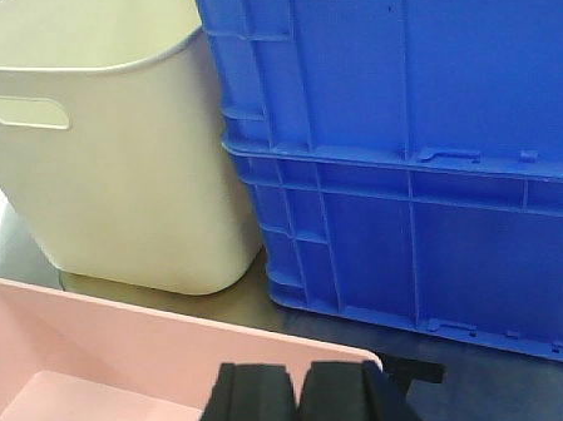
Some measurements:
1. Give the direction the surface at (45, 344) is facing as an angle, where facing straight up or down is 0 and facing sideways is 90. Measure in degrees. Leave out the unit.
87
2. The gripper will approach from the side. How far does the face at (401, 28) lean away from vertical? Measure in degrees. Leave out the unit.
1
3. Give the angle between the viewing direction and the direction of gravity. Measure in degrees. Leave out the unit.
53
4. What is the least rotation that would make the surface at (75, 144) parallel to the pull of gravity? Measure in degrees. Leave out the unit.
5
